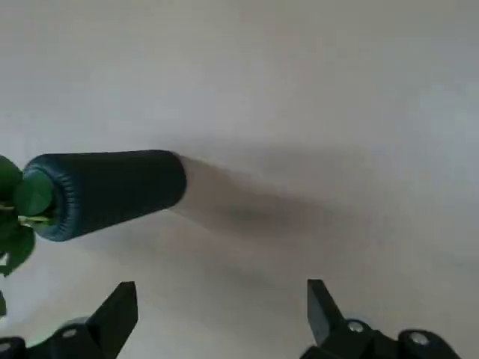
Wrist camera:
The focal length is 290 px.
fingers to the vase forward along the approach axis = 18.5 centimetres
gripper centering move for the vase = Left 14.2 centimetres, up 2.1 centimetres
